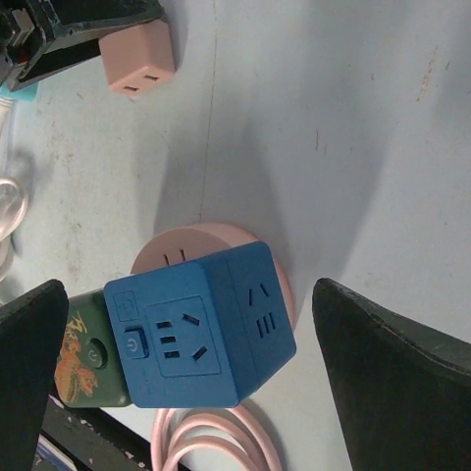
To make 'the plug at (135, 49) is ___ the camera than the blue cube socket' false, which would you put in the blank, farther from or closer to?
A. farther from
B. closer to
B
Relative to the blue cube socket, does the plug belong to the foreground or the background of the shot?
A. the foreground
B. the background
B
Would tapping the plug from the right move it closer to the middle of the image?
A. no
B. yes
A
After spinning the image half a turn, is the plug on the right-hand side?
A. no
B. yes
B
